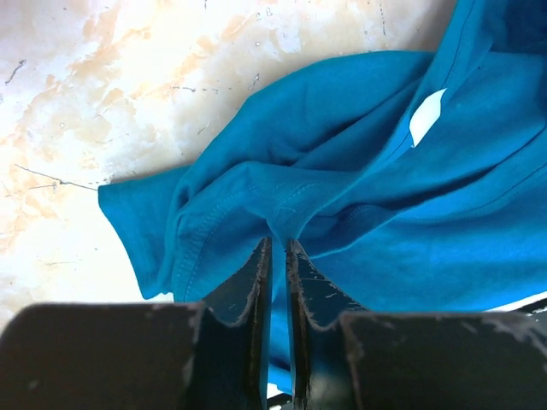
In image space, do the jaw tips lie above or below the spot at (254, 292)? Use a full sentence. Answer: In the photo, the jaw tips are above the spot at (254, 292).
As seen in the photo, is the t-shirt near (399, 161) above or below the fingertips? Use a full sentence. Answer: The t-shirt near (399, 161) appears above the fingertips in the photo.
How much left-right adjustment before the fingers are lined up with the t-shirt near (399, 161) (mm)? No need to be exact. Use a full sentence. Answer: The side offset from the fingertips to the t-shirt near (399, 161) works out to 68 millimeters right.
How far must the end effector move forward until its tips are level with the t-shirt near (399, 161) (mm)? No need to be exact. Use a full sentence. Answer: The gripper's remaining advance to be level with the t-shirt near (399, 161) is 61 millimeters.
